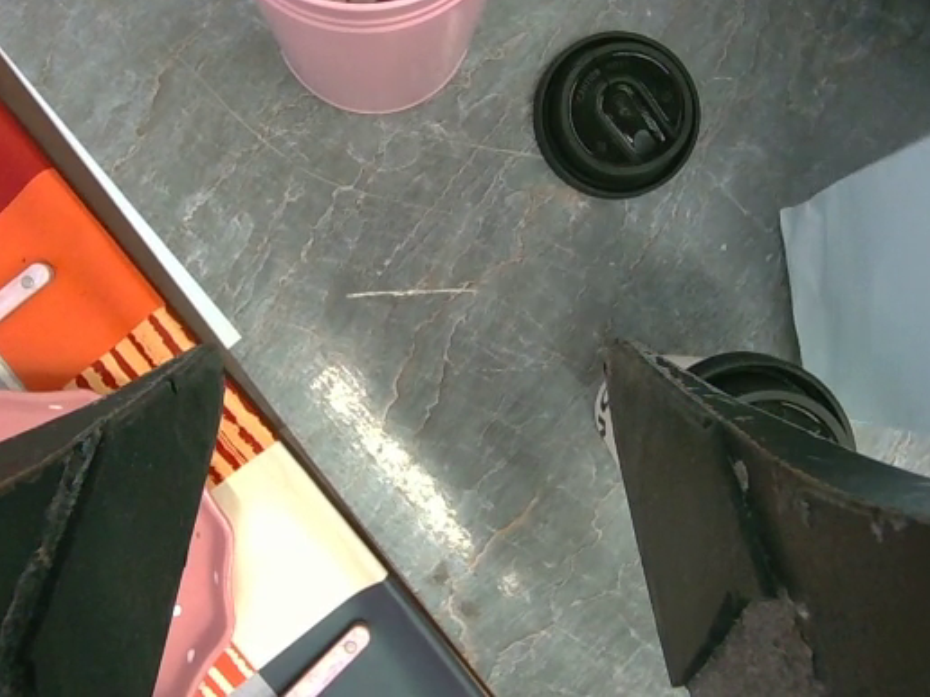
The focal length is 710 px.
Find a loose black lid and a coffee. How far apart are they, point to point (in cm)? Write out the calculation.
Loose black lid: pixel (617, 114), depth ≈ 36.8 cm
Coffee: pixel (763, 379), depth ≈ 26.9 cm
Gap in the image plane ≈ 12.6 cm
Depth gap = 36.8 − 26.9 = 9.9 cm
Total distance = √(gap in the image plane² + depth gap²) = √(12.6² + 9.9²) = 16.0 cm
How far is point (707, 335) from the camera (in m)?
0.39
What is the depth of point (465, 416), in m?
0.38
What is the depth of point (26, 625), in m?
0.07
